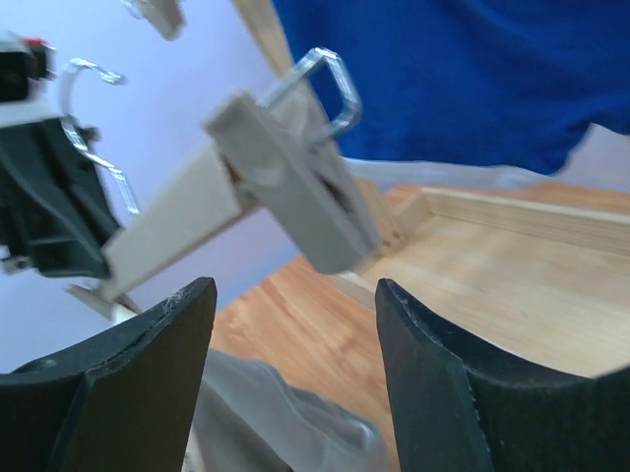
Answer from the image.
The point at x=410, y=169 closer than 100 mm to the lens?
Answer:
no
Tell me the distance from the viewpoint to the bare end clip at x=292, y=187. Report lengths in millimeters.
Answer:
120
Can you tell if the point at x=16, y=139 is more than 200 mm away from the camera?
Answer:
yes
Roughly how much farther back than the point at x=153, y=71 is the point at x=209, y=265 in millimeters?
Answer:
110
